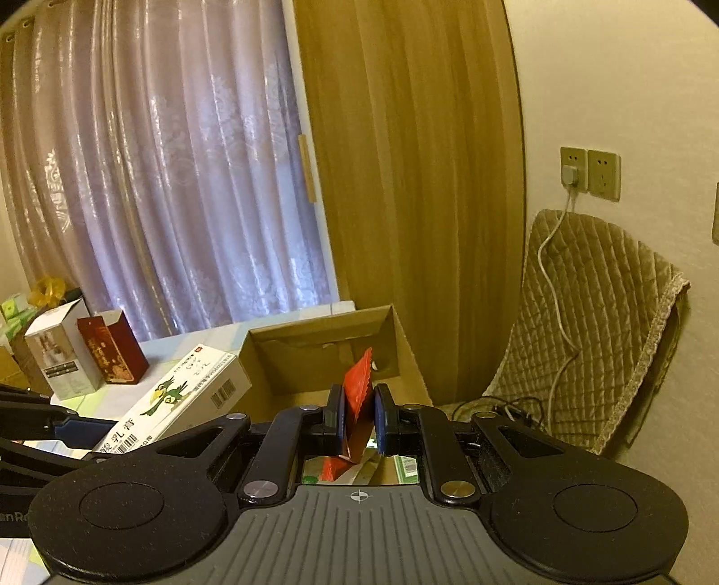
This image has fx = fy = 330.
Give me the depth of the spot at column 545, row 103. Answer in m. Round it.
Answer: 0.56 m.
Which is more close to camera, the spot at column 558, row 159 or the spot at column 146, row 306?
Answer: The spot at column 558, row 159.
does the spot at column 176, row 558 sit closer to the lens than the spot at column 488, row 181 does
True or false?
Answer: True.
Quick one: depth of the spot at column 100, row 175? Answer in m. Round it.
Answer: 1.15 m.
